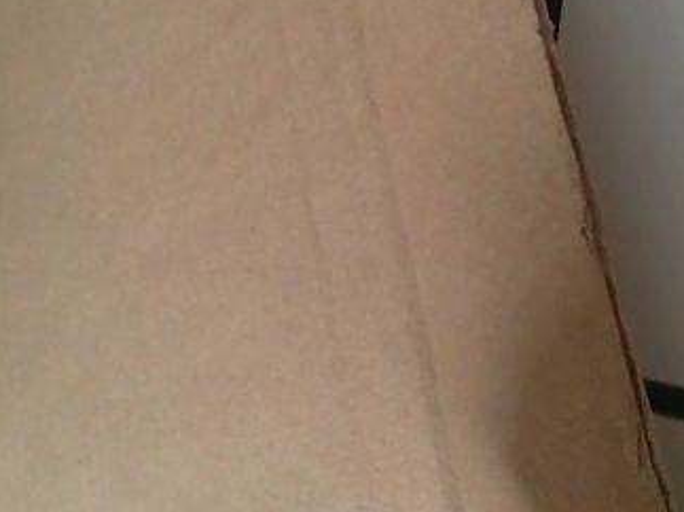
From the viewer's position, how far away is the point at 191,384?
181mm

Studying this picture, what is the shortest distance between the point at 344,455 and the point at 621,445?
0.053m

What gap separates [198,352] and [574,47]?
0.103 metres

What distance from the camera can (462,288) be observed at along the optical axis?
0.124m

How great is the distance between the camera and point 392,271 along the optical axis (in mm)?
136

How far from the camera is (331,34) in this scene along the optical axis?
15.3cm

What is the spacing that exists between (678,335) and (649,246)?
12mm

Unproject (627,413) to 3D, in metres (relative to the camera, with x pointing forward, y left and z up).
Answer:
(0.101, -0.036, -0.020)

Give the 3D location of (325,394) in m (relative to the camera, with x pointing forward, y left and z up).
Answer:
(0.147, 0.003, -0.024)

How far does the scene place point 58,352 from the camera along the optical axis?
0.765 ft

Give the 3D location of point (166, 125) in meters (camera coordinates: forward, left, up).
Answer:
(0.199, 0.039, 0.030)

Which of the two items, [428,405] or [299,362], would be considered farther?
[299,362]

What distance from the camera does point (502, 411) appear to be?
0.383ft

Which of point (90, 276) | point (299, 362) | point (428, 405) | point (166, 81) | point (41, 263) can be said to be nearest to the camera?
point (428, 405)

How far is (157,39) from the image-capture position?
0.674 ft

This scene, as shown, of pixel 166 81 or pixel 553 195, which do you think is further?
pixel 166 81

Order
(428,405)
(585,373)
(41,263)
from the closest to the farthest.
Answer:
(585,373)
(428,405)
(41,263)

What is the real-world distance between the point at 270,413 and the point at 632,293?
7.7 cm

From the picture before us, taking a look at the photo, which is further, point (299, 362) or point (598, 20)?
point (299, 362)

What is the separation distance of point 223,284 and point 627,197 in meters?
0.093

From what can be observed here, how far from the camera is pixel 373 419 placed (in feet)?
0.448

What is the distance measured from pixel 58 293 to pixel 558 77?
165 mm

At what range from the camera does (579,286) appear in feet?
0.356
